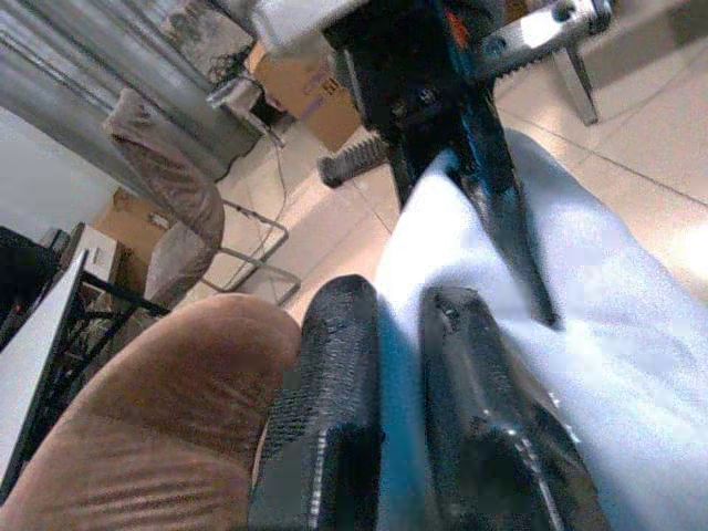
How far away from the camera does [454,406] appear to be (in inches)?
2.53

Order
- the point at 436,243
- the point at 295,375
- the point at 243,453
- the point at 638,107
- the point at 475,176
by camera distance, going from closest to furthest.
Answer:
the point at 295,375 → the point at 436,243 → the point at 475,176 → the point at 243,453 → the point at 638,107

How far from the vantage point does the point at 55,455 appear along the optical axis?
2.518 feet

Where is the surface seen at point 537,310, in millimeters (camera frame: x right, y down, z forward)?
(43, 11, 109)

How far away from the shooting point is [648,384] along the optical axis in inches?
3.63

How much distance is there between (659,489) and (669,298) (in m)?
0.06

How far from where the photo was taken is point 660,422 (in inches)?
3.22

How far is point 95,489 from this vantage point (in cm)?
74.3

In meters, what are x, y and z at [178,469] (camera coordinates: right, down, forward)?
(-0.319, 0.362, 0.807)

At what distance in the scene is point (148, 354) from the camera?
849 mm

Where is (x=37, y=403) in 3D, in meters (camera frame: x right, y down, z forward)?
(-0.676, 0.288, 0.956)

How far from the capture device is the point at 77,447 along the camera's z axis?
30.50 inches

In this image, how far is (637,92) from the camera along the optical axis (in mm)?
1119

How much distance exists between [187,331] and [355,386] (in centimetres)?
87.0

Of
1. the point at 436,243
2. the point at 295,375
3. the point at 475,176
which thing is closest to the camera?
the point at 295,375

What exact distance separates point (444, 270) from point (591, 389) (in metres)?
0.04

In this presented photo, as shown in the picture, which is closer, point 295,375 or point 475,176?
point 295,375

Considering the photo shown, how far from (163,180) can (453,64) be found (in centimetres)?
142.0

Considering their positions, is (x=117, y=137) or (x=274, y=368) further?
(x=117, y=137)

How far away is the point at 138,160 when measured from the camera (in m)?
1.32

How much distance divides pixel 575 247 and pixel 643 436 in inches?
2.36

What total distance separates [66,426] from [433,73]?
925 mm
